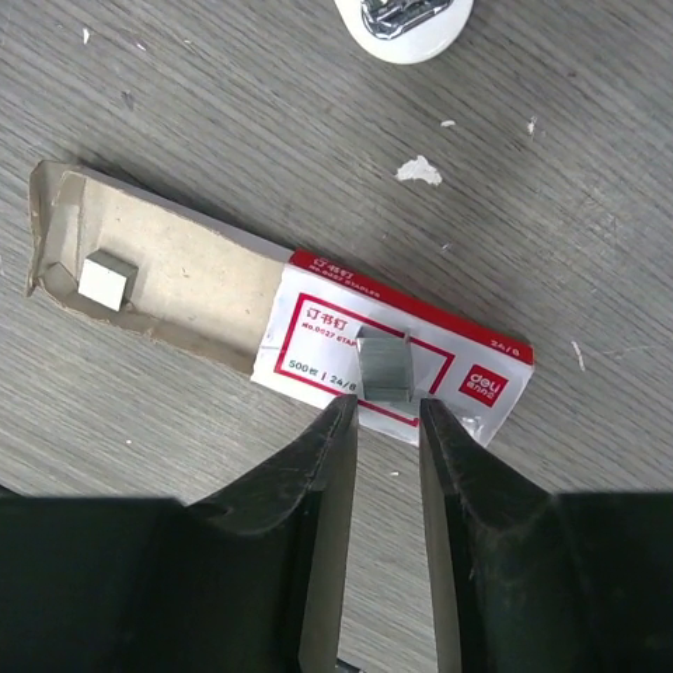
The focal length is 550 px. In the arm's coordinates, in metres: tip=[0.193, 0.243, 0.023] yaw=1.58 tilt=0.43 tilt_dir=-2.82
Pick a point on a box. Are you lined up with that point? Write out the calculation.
Box: at (251, 304)
Spot straight below the gripper: (387, 406)
Offset right in the picture ~ -0.040 m
Offset up in the picture ~ 0.024 m
Picture right, in the arm's axes = (cos(yaw), sin(yaw)) = (cos(1.58), sin(1.58)) = (-0.009, 1.000)
Picture up, in the arm's axes = (-sin(yaw), cos(yaw)) = (-1.000, -0.009)
Move = offset right * picture right + offset up * picture up = -0.040 * (-0.009, 1.000) + 0.024 * (-1.000, -0.009) = (-0.024, -0.040) m
Goal = tip + move = (0.193, 0.243) + (-0.024, -0.040) = (0.169, 0.203) m
Length of the move = sqrt((-0.024)**2 + (-0.040)**2) = 0.047 m
Lined up (within 0.02 m)? 0.047 >= 0.02, so no
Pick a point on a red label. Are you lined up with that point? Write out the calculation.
Red label: at (484, 386)
Spot straight below the gripper: (387, 406)
Offset right in the picture ~ 0.025 m
Offset up in the picture ~ 0.009 m
Picture right, in the arm's axes = (cos(yaw), sin(yaw)) = (cos(1.58), sin(1.58)) = (-0.009, 1.000)
Picture up, in the arm's axes = (-sin(yaw), cos(yaw)) = (-1.000, -0.009)
Move = offset right * picture right + offset up * picture up = 0.025 * (-0.009, 1.000) + 0.009 * (-1.000, -0.009) = (-0.009, 0.025) m
Goal = tip + move = (0.193, 0.243) + (-0.009, 0.025) = (0.184, 0.268) m
Length of the move = sqrt((-0.009)**2 + 0.025**2) = 0.027 m
Lined up (within 0.02 m)? 0.027 >= 0.02, so no
